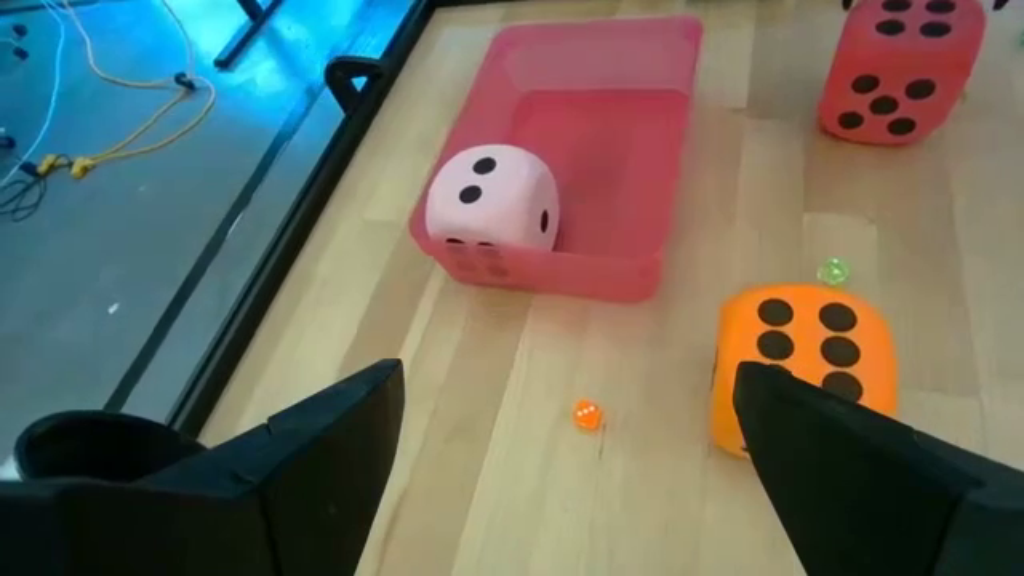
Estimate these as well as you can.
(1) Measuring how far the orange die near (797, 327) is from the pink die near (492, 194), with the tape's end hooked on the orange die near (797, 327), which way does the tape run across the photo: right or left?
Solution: left
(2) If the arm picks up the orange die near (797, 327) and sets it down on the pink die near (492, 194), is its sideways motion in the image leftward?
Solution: yes
